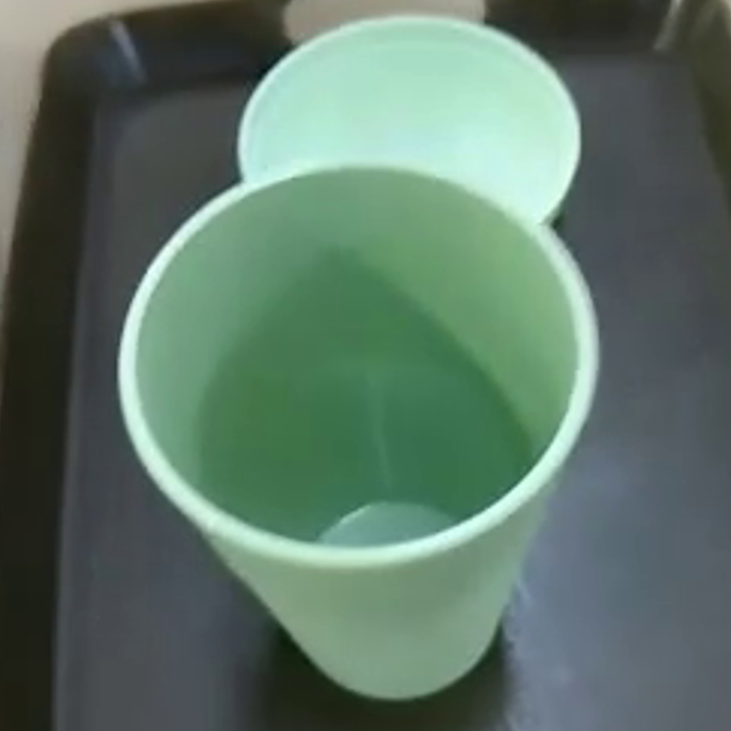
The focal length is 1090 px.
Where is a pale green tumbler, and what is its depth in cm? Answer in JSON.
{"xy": [359, 350], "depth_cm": 27.1}
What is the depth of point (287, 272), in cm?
23.7
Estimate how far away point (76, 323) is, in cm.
39.3
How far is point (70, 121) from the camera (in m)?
0.42
